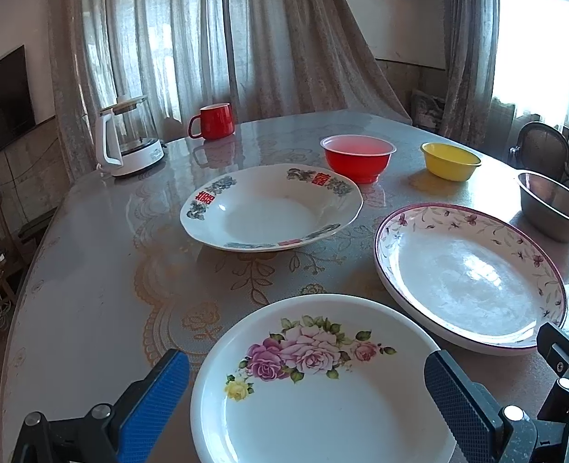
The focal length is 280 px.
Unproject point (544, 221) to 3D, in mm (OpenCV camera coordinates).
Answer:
(360, -30, 270)

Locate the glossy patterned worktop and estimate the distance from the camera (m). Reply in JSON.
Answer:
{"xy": [93, 269], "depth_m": 0.283}

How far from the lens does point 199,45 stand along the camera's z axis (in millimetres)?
1430

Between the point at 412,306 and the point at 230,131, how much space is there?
0.648m

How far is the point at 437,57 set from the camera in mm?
2084

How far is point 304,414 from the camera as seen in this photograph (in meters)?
0.141

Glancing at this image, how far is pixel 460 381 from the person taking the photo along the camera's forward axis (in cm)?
6.8

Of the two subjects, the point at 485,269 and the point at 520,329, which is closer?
the point at 520,329

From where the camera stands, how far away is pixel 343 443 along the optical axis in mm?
123

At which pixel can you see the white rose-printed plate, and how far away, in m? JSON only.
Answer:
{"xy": [322, 411], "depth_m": 0.142}

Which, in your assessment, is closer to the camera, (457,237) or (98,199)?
(457,237)

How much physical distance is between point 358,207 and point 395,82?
8.964 ft

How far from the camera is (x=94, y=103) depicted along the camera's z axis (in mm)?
1312

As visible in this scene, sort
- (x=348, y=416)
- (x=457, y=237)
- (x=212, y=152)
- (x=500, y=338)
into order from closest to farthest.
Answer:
(x=348, y=416)
(x=500, y=338)
(x=457, y=237)
(x=212, y=152)

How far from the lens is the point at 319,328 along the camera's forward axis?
18.9 centimetres

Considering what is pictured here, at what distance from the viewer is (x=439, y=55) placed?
6.749 ft

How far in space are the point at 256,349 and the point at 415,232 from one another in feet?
0.700

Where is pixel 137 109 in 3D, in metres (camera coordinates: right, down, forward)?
(-0.316, -0.268, 0.506)

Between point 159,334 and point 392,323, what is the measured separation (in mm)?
179
